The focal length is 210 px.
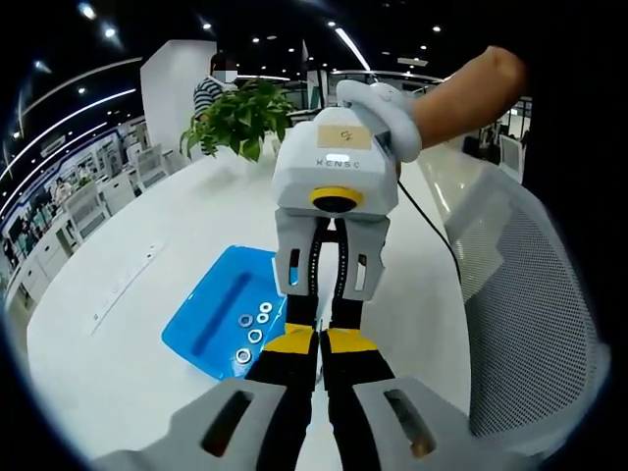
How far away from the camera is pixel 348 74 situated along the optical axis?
443.0 centimetres

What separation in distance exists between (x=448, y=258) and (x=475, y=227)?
0.326ft

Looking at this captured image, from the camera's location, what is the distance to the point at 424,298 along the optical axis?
0.799 feet

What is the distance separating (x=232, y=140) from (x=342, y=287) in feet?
1.880

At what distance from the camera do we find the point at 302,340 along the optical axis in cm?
9.7

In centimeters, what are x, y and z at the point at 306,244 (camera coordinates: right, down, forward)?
(-0.8, 0.6, 15.0)

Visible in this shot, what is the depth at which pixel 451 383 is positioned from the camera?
14.4cm

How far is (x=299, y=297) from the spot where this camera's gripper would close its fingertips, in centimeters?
3.7

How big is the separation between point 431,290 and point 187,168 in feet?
4.018

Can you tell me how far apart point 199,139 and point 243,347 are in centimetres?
59.6

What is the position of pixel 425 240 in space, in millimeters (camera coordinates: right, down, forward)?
(193, 8, 339)

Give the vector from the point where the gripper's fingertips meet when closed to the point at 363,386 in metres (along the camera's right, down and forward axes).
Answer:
(0.012, -0.008, -0.060)

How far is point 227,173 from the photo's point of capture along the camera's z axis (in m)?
0.739

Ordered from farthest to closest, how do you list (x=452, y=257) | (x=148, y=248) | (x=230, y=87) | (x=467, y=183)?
(x=467, y=183) > (x=230, y=87) > (x=148, y=248) > (x=452, y=257)

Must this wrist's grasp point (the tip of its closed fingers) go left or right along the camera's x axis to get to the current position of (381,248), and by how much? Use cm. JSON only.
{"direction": "right", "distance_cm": 4.2}

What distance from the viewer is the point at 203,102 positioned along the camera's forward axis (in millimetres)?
1068

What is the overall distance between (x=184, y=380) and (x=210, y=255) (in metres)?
0.229

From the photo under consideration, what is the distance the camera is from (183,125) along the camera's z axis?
2174 mm

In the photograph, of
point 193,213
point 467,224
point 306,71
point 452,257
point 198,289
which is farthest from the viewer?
point 306,71

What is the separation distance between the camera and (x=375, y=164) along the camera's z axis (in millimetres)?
85

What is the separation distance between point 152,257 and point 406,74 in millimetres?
6473

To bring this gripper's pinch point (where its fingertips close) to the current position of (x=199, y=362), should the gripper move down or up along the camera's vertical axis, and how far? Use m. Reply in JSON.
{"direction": "down", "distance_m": 0.073}

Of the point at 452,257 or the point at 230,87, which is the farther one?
the point at 230,87

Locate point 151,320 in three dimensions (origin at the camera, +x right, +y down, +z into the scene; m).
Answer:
(-0.257, 0.130, 0.223)

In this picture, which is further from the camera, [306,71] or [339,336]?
[306,71]

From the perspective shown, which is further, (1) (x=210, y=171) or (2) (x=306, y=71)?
(2) (x=306, y=71)

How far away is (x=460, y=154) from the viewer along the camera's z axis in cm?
386.6
